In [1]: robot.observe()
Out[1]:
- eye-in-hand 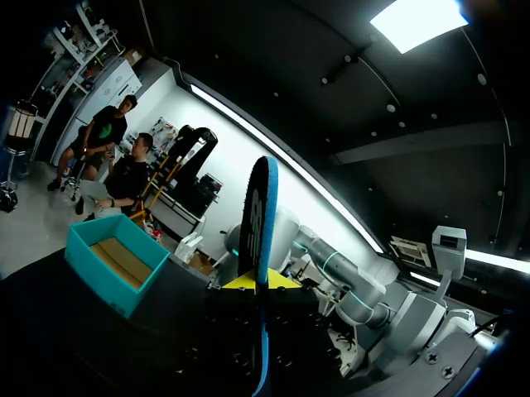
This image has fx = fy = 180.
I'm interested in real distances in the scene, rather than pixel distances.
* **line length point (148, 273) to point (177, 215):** 2.5 m
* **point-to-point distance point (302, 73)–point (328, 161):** 1.7 m
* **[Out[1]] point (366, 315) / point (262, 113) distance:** 3.2 m
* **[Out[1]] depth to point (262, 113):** 2.9 m
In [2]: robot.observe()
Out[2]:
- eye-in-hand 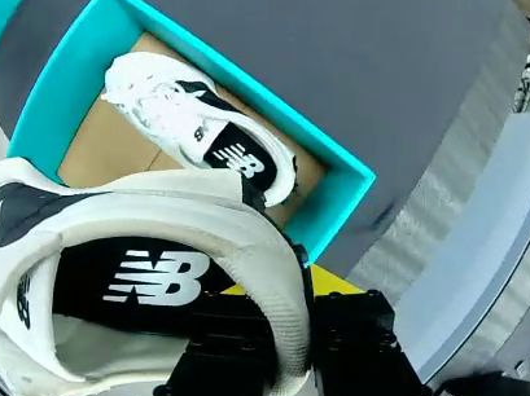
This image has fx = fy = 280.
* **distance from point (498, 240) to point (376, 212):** 0.5 m
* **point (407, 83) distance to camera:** 0.4 m
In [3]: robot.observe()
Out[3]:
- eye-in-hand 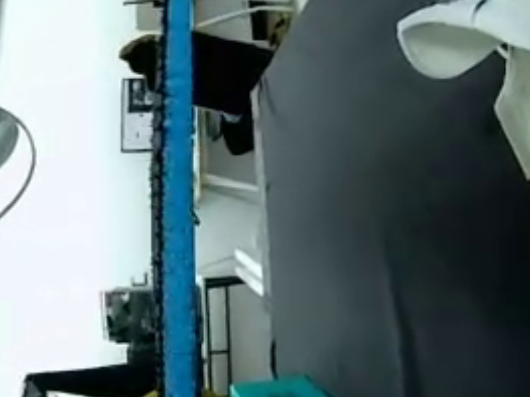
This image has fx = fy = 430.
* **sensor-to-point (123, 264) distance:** 3.0 m
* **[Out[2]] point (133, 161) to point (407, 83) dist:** 0.4 m
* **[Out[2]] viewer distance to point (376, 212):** 0.4 m
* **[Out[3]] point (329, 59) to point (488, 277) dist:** 0.4 m
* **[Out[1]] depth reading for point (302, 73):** 2.0 m
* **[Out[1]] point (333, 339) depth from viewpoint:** 2.7 m
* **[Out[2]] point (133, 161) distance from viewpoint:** 0.4 m
